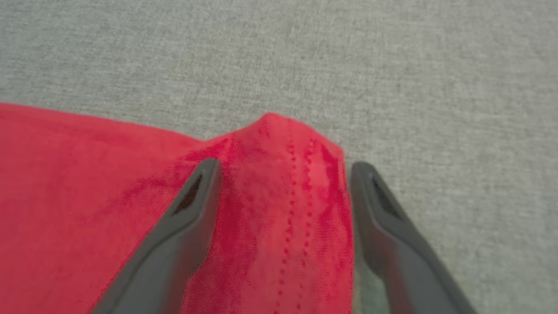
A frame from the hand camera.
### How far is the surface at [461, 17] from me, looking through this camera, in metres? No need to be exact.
Depth: 0.14 m.

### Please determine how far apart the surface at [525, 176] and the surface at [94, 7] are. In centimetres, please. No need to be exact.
They're about 18 cm apart.

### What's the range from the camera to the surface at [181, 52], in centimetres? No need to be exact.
Roughly 13 cm from the viewpoint.

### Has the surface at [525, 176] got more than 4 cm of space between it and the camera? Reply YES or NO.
YES

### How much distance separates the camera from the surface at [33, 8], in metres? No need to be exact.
About 0.15 m.

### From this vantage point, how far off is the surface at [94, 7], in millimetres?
About 145 mm.

